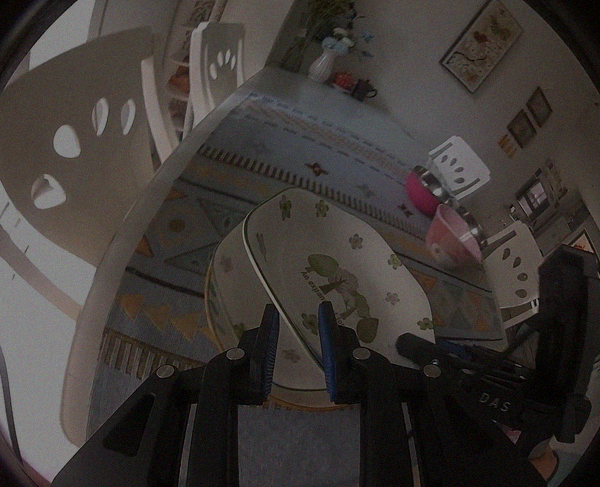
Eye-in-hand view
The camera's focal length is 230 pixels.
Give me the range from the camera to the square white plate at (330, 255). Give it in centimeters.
21.6
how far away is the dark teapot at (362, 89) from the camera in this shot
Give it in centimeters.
84.8
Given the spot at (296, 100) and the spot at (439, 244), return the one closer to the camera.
spot at (439, 244)
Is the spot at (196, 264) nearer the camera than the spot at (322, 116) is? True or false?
true
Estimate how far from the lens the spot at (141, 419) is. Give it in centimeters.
4.2
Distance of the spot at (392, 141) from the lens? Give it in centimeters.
69.6
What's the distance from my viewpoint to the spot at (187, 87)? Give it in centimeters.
77.6
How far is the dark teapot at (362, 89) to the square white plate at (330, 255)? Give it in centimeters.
97.9
